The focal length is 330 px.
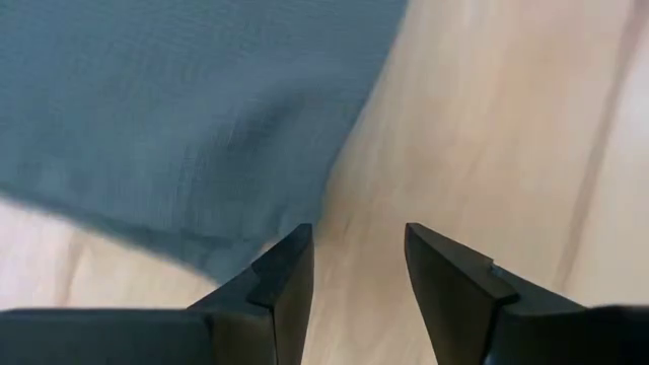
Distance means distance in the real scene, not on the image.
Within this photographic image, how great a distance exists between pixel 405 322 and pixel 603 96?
4.99 inches

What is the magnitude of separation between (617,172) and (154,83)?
7.65 inches

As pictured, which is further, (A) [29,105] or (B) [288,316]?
(A) [29,105]

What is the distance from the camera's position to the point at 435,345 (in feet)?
0.276

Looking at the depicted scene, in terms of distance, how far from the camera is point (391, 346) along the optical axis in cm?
13.0

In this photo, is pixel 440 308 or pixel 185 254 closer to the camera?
pixel 440 308

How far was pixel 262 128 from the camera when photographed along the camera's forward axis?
0.424 ft

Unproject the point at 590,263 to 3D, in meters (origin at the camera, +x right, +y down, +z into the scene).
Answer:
(0.110, 0.032, 0.136)

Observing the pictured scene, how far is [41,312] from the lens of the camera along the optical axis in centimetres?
3.6

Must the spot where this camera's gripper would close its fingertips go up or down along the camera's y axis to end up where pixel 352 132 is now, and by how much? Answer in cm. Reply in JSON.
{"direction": "up", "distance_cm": 4.0}

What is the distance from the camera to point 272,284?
0.066 metres

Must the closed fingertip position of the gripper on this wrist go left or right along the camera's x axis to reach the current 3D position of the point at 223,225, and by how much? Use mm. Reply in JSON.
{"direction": "left", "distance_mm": 51}

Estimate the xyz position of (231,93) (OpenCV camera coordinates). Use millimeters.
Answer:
(-38, -36, 129)

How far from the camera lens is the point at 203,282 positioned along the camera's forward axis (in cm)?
12.8

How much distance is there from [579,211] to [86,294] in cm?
20.1

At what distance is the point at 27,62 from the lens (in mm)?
126

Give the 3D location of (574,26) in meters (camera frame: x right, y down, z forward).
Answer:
(0.105, -0.067, 0.138)

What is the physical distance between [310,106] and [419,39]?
0.174 ft

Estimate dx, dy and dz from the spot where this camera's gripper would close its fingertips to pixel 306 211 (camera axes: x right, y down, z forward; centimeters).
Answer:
(-1.8, -0.9, 2.1)

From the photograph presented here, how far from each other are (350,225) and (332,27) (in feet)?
0.263

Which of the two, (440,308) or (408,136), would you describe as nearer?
(440,308)

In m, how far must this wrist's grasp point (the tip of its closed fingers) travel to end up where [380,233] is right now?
0.025

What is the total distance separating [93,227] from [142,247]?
2.0cm

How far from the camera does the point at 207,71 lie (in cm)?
13.0

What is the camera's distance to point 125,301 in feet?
0.413
